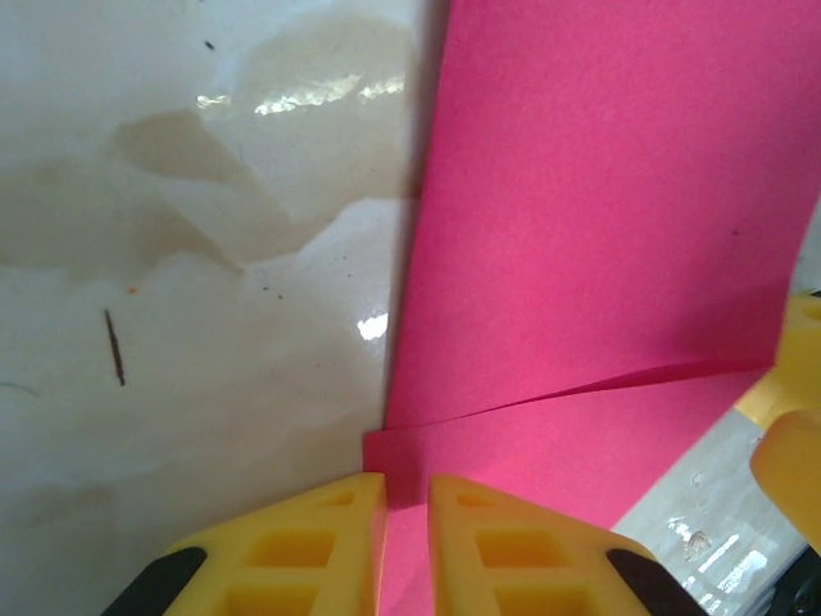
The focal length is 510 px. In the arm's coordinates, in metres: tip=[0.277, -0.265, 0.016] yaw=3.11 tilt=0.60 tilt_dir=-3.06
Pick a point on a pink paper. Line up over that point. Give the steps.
Pink paper: pixel (622, 182)
Where the gripper would land: (405, 495)
Error right in the image ≈ 0.045 m
Error up in the image ≈ 0.054 m
Image right, in the arm's axes = (cos(yaw), sin(yaw)) = (cos(3.11), sin(3.11)) = (-1.000, 0.032)
Image up, in the arm's axes = (-sin(yaw), cos(yaw)) = (-0.032, -1.000)
Move = error right × image right + error up × image up = 0.045 × (-1.000, 0.032) + 0.054 × (-0.032, -1.000) = (-0.047, -0.053) m
New position = tip + move = (0.277, -0.265) + (-0.047, -0.053) = (0.230, -0.318) m
Distance to move = √((-0.047)² + (-0.053)²) = 0.071 m
Already lined up (within 0.02 m)? 0.071 ≥ 0.02, so no
